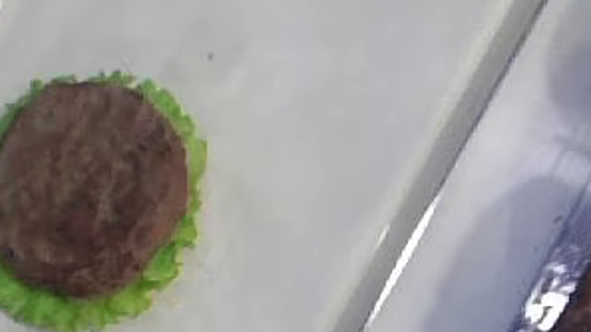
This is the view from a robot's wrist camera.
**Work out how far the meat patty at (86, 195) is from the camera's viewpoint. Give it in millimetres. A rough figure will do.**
About 401 mm

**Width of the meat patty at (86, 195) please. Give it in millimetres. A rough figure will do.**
About 83 mm

